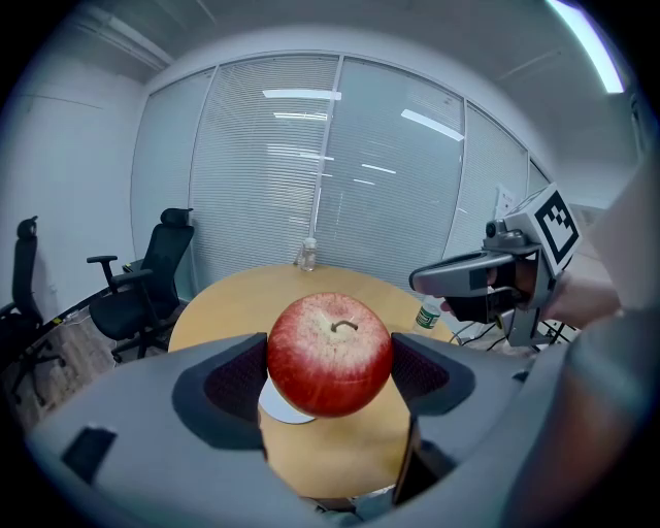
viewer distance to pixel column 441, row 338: 18 inches
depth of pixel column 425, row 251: 44 inches
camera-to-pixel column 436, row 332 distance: 19 inches
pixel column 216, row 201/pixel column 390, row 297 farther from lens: pixel column 216, row 201
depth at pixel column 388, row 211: 41 inches
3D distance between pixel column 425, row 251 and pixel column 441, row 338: 33 inches
